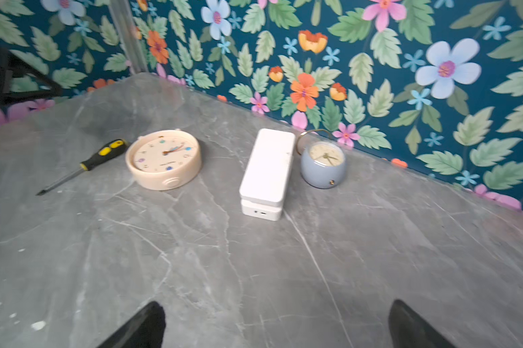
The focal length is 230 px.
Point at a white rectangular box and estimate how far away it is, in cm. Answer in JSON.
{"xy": [264, 182], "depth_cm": 35.0}
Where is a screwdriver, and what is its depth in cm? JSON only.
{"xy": [114, 148], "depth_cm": 44.3}
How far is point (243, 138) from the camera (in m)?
0.52
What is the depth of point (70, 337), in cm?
25.0
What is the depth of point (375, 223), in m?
0.38
